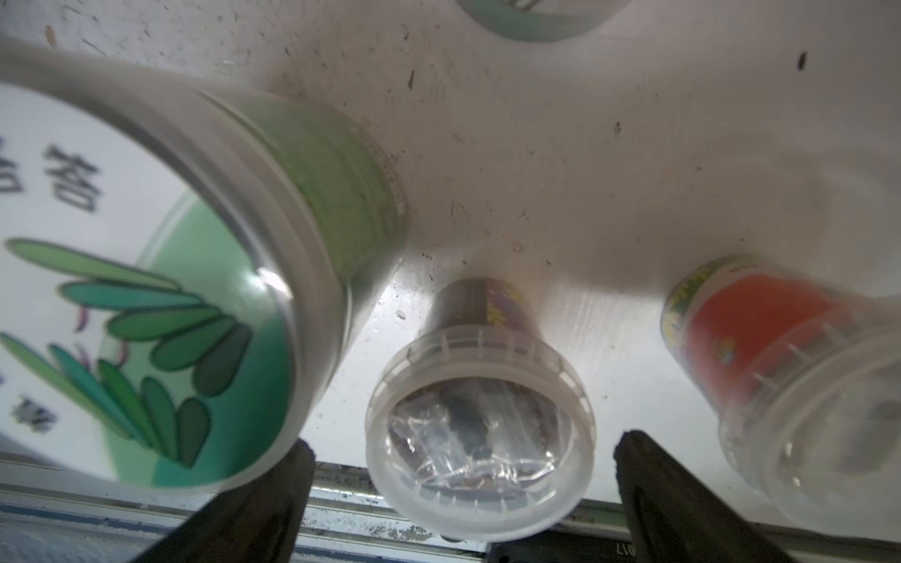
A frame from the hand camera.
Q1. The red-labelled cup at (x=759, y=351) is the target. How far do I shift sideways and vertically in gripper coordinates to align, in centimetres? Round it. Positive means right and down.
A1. [9, -3]

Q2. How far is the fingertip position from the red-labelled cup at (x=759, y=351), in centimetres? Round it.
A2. 9

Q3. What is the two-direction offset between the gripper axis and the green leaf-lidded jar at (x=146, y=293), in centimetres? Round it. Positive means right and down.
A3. [-5, -6]

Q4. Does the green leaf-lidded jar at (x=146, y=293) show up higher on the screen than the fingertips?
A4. yes

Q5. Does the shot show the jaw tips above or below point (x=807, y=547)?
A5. above

